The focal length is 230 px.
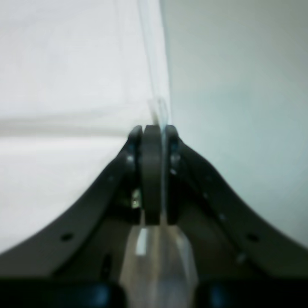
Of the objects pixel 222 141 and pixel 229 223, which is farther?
pixel 222 141

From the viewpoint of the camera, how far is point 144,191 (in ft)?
0.321

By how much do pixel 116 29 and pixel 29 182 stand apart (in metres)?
0.104

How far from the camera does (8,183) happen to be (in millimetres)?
136

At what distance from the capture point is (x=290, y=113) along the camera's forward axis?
131mm

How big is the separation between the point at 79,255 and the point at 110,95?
10.3cm

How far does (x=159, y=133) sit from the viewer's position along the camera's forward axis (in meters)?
0.103

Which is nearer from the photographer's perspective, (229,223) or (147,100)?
(229,223)

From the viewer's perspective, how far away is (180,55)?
0.142 m

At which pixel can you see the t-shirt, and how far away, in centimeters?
(157,109), 13.7 centimeters

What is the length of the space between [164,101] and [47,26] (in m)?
0.089

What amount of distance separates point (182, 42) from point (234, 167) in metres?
0.083

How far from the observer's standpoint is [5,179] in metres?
0.136

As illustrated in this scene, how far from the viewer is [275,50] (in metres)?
0.139

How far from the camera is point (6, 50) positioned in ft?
0.495

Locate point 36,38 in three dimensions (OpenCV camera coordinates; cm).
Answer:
(-7.2, -7.1, 15.1)

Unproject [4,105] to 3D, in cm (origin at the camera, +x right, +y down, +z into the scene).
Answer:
(-8.6, -2.8, 14.4)
